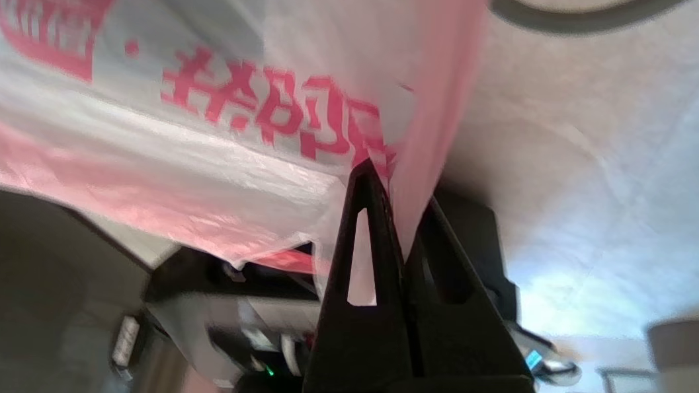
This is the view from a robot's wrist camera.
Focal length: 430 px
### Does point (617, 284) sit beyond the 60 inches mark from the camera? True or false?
false

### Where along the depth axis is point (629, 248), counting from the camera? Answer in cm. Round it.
72 centimeters.

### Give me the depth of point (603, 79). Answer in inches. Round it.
About 17 inches from the camera.

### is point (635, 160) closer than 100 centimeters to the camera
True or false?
true

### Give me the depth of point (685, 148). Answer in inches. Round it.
Maybe 20 inches.

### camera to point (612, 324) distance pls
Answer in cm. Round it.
Point (612, 324) sits about 101 centimeters away.

